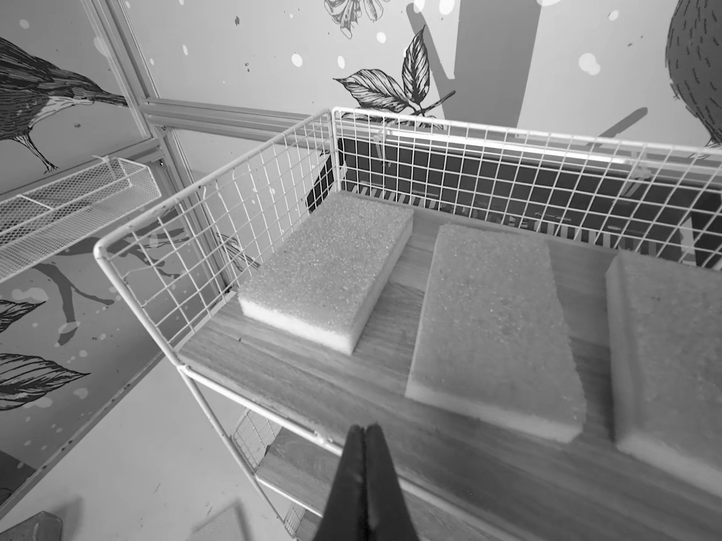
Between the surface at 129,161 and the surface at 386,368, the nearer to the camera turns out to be the surface at 386,368.
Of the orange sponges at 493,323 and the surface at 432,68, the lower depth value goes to the orange sponges at 493,323.
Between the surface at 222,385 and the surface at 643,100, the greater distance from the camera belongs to the surface at 643,100.
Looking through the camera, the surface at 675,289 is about 16.1 centimeters away.
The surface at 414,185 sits 40.6 centimeters from the camera.
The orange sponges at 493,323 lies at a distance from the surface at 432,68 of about 34.6 centimeters.
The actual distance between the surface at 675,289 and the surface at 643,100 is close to 26.7 centimeters.
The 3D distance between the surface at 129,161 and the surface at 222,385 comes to 52.6 centimeters.
